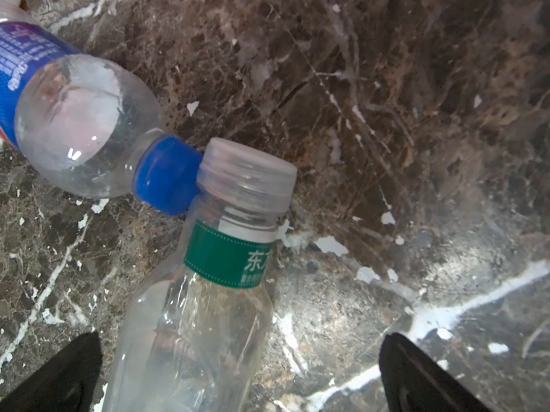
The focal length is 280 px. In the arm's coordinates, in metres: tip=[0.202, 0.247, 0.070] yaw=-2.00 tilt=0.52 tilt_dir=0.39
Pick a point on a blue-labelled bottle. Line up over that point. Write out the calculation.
Blue-labelled bottle: at (57, 100)
Spot straight below the gripper: (269, 288)
Offset right in the picture ≈ -0.078 m
Offset up in the picture ≈ 0.077 m
Picture right, in the arm's axes = (cos(yaw), sin(yaw)) = (cos(-2.00), sin(-2.00)) = (-0.416, -0.909)
Picture up, in the arm's axes = (-sin(yaw), cos(yaw)) = (0.909, -0.416)
Move = offset right × picture right + offset up × picture up = -0.078 × (-0.416, -0.909) + 0.077 × (0.909, -0.416) = (0.102, 0.039) m
Target = tip + move = (0.202, 0.247) + (0.102, 0.039) = (0.304, 0.286) m
Distance to move = √(0.102² + 0.039²) = 0.109 m
Already lined up (within 0.02 m)? 0.109 ≥ 0.02, so no
